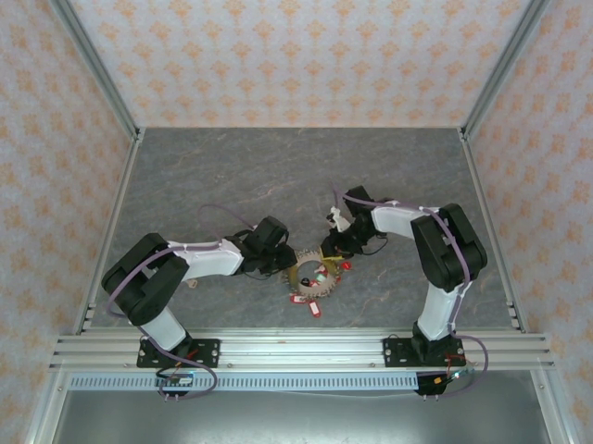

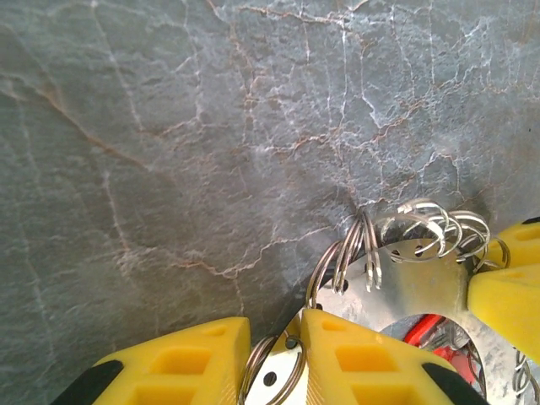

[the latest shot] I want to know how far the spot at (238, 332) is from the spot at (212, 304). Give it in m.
~0.010 m.
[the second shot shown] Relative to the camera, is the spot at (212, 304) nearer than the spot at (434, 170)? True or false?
True.
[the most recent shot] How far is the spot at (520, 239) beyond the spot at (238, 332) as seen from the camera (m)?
~0.063 m.
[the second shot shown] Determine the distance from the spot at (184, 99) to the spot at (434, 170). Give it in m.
~0.094 m.
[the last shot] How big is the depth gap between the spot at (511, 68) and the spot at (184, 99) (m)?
~0.060 m.
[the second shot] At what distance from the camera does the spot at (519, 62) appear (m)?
~0.131 m.
